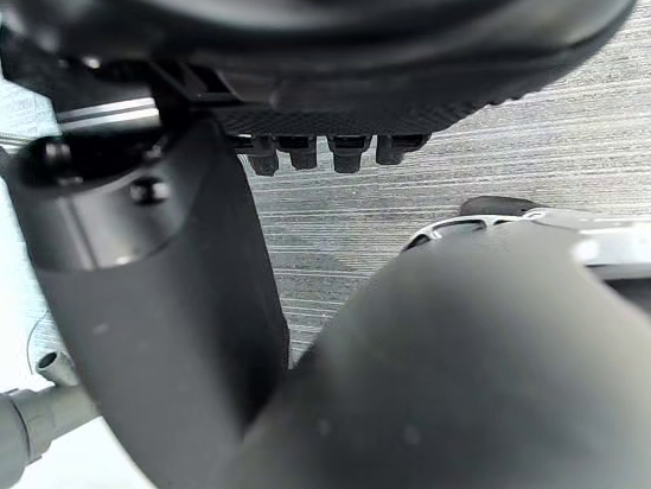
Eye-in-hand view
the spot at x=429, y=24 camera range: 48 mm
the spot at x=572, y=455 observed depth: 94 mm
the spot at x=332, y=425 range from camera: 62 mm
the spot at x=450, y=336 depth value: 78 mm
